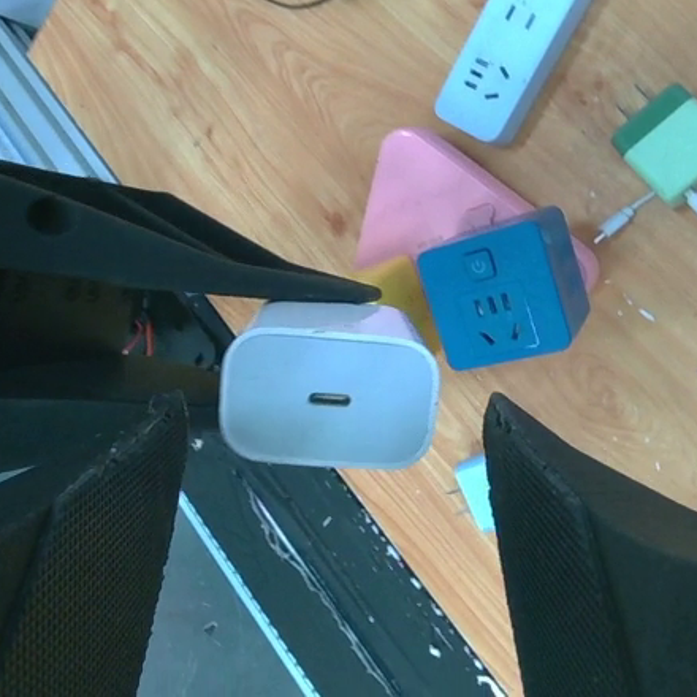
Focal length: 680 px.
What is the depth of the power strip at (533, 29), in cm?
36.2
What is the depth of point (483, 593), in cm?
40.7
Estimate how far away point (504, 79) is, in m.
0.36
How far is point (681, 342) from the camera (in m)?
0.35
